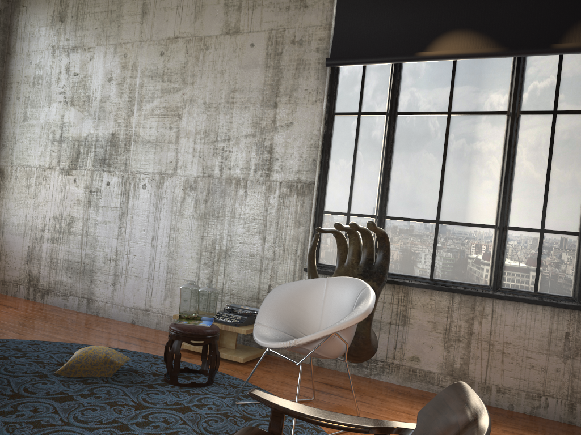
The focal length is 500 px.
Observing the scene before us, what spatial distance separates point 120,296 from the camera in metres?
6.28

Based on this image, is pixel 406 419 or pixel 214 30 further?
pixel 214 30

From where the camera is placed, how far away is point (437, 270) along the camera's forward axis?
4738 mm

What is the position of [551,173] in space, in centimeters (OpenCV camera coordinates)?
(226, -53, 437)

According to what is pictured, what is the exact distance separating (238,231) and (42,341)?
7.33ft

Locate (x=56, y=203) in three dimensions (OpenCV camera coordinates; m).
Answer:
(-3.19, -0.42, 6.85)

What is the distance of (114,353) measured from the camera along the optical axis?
416 centimetres

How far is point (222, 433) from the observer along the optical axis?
3.19 metres

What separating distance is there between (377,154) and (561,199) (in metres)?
1.70

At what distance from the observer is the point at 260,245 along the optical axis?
545 cm

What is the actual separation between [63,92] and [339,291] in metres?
5.22

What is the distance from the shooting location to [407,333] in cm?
473

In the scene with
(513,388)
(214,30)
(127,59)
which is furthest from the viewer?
(127,59)

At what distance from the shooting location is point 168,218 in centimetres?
600

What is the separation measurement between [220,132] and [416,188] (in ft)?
7.57

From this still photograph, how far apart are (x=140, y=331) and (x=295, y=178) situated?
99.5 inches

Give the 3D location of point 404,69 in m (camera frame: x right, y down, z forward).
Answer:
(1.12, -1.62, 4.96)

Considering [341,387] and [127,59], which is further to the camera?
[127,59]

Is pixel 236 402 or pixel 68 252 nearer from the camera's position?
pixel 236 402

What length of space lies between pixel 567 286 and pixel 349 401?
2093 mm

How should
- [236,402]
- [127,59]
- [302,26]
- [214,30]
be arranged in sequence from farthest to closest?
[127,59], [214,30], [302,26], [236,402]

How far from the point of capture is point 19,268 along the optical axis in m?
7.11

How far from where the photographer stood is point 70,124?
6793mm
